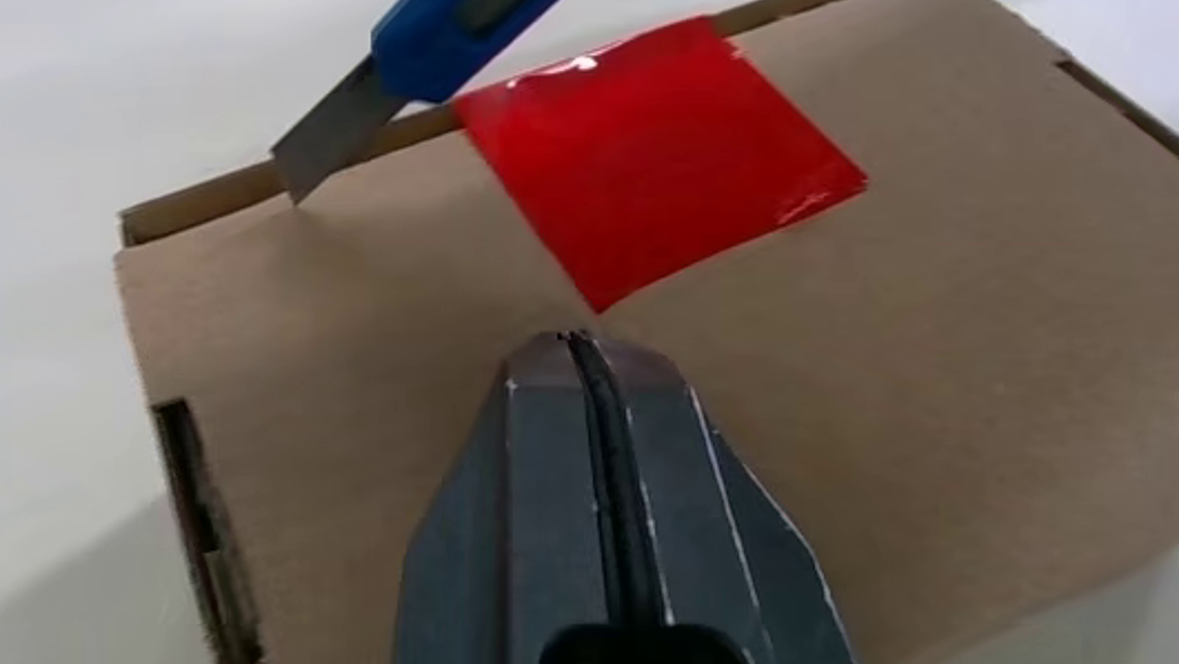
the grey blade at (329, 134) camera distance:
12.9 centimetres
